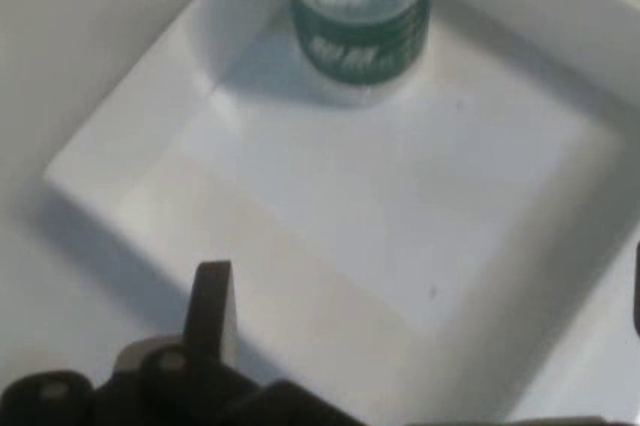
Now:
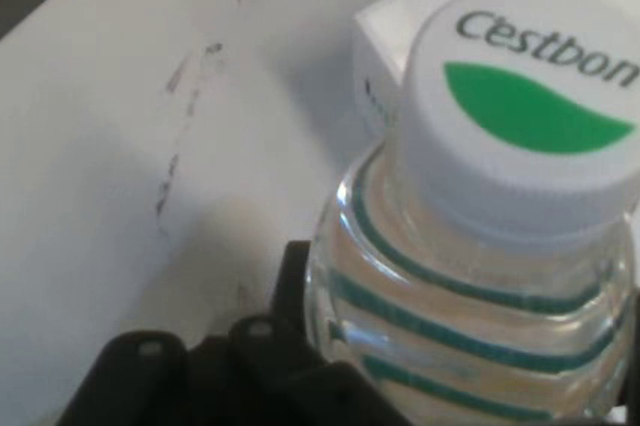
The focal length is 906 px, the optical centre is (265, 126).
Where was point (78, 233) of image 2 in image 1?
out of view
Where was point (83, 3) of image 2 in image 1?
out of view
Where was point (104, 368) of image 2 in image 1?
on the gripper
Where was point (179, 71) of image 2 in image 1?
out of view
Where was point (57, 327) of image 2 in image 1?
out of view
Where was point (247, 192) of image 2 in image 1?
[34, 341]
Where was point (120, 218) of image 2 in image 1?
out of view
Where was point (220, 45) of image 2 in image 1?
out of view
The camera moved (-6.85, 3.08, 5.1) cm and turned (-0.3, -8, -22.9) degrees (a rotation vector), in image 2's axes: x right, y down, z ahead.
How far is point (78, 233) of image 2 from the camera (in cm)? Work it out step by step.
Same point in image 1: out of view, so can't triangulate
Estimated depth: about 37.1 cm
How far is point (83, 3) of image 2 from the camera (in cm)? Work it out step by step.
Same point in image 1: out of view, so can't triangulate
Estimated depth: about 41.2 cm
